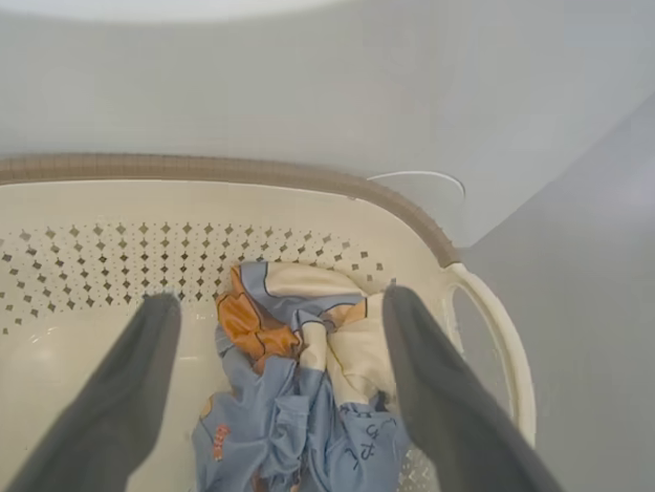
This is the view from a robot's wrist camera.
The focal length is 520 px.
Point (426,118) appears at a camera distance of 10 in.
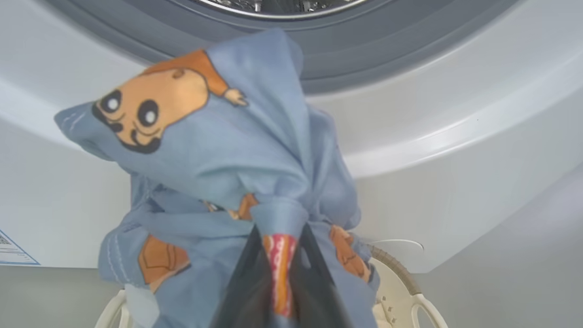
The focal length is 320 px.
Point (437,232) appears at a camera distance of 13 in.
